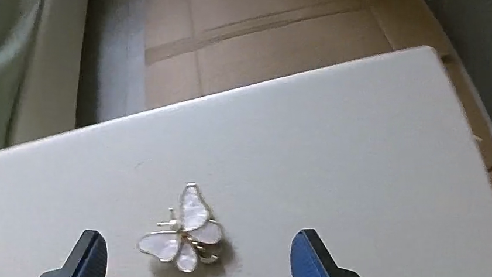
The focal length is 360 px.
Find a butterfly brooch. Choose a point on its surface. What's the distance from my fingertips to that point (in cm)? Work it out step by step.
Where the fingertips would meet: at (198, 244), depth ≈ 12.9 cm
Butterfly brooch: at (192, 238), depth ≈ 16.5 cm
Ahead = object depth - fingertip depth = 16.5 - 12.9 = 3.6 cm
Right of the fingertips ≈ -0.3 cm
Down from the fingertips ≈ 0.7 cm
Straight-line distance = √(ahead² + right² + down²) = √(3.6² + (-0.3)² + 0.7²) = 3.7 cm
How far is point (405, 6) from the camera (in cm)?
68.6
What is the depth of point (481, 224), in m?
0.12
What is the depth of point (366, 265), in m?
0.14
